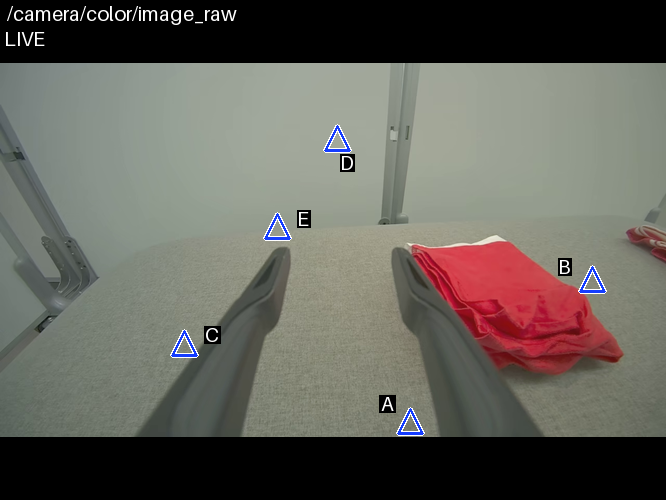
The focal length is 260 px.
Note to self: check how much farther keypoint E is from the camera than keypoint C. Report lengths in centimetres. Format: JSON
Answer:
{"value_cm": 52.2}
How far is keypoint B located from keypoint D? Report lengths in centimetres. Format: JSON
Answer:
{"value_cm": 57.4}
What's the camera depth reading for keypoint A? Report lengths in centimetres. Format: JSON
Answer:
{"value_cm": 19.3}
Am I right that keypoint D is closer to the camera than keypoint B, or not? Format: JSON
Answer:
{"value": false}
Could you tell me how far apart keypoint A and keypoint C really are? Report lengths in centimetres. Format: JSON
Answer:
{"value_cm": 22.6}
